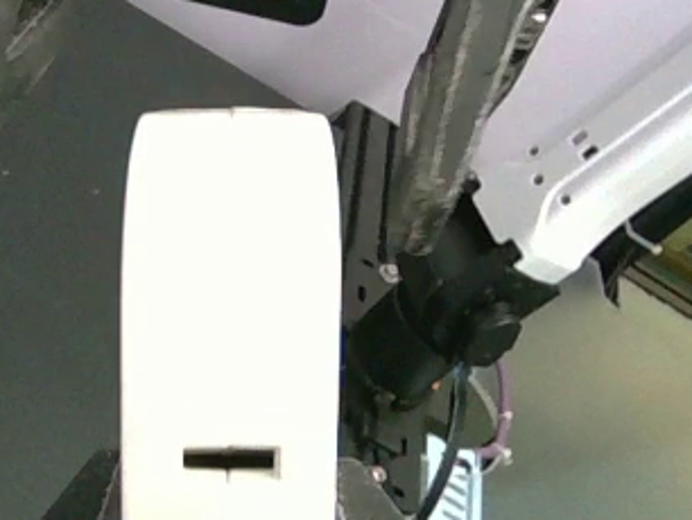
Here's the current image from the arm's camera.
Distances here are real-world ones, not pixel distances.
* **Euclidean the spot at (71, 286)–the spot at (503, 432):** 31.3 centimetres
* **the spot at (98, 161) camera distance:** 58.1 centimetres
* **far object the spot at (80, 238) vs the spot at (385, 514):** the spot at (80, 238)
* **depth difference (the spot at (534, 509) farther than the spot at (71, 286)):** 12.2 centimetres
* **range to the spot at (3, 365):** 44.3 centimetres
